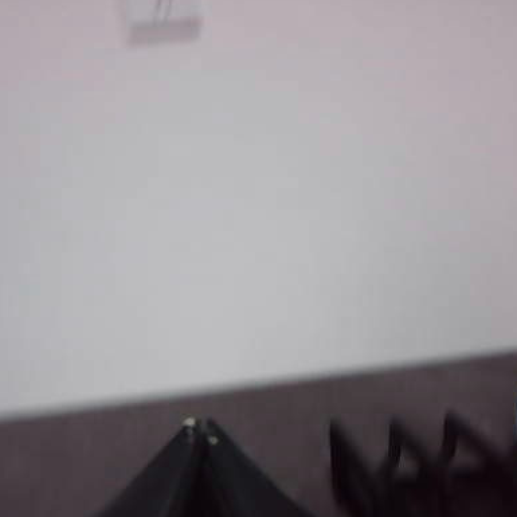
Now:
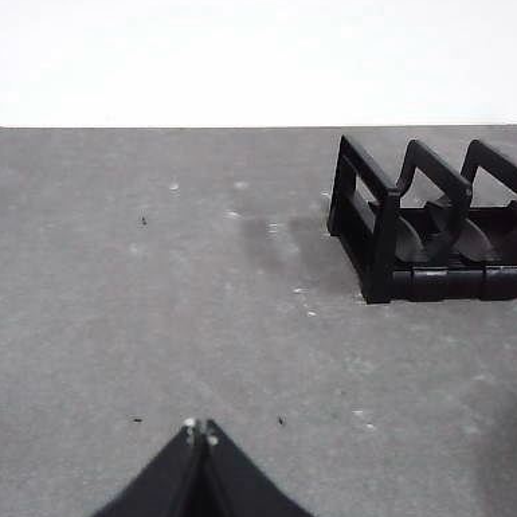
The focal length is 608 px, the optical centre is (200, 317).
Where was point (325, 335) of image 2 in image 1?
out of view
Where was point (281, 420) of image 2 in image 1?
out of view
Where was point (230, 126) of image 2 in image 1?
[231, 382]
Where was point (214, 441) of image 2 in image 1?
on the gripper
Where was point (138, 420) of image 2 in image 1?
out of view
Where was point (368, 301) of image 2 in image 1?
out of view
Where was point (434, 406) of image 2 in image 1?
out of view
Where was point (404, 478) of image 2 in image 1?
out of view
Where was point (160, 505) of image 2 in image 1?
on the gripper
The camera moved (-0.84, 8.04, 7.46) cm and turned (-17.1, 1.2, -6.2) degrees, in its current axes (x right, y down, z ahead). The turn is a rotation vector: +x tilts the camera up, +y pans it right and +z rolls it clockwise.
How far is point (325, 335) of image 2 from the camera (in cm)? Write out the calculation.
In image 1: out of view, so can't triangulate
Estimated depth ≈ 37.4 cm
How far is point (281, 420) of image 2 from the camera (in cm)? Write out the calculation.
In image 1: out of view, so can't triangulate
Estimated depth ≈ 30.8 cm
